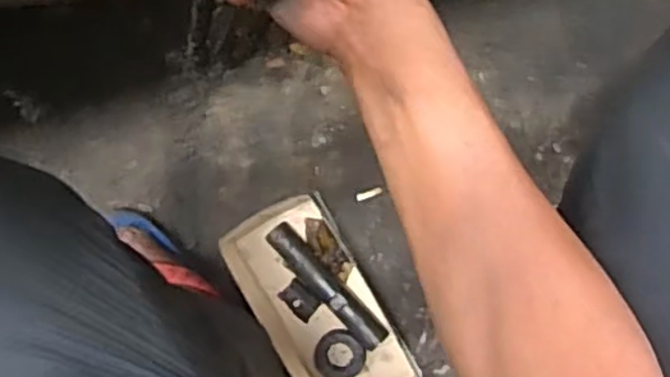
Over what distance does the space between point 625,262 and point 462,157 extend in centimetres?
10.4

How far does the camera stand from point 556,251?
0.354 m

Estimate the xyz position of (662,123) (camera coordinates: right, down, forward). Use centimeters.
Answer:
(16.1, -3.2, 35.7)

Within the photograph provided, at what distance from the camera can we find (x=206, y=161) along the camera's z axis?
80.3cm

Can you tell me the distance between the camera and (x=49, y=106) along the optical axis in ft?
2.762

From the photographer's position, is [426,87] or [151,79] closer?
[426,87]

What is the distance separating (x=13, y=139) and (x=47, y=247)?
475mm

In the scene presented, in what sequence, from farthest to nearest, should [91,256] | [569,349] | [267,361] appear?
[267,361]
[91,256]
[569,349]

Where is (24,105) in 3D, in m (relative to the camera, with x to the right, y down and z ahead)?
(-0.307, -0.084, 0.834)

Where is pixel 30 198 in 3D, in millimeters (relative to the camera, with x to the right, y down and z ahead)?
(-154, 5, 425)

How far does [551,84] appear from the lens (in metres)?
0.748

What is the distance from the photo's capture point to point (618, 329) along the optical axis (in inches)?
13.77

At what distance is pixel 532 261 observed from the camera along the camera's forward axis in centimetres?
35.1

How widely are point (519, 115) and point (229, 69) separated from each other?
0.983 feet

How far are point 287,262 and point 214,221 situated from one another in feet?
0.290

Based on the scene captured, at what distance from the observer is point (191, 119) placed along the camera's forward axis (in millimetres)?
796

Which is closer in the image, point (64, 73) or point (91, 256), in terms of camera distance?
point (91, 256)

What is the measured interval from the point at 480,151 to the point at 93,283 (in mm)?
208

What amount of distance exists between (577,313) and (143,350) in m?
0.229

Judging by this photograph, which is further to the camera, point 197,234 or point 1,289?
point 197,234

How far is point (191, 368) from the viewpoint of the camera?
1.462 ft

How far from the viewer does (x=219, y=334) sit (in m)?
0.652

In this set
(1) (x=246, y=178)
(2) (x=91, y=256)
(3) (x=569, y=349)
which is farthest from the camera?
(1) (x=246, y=178)
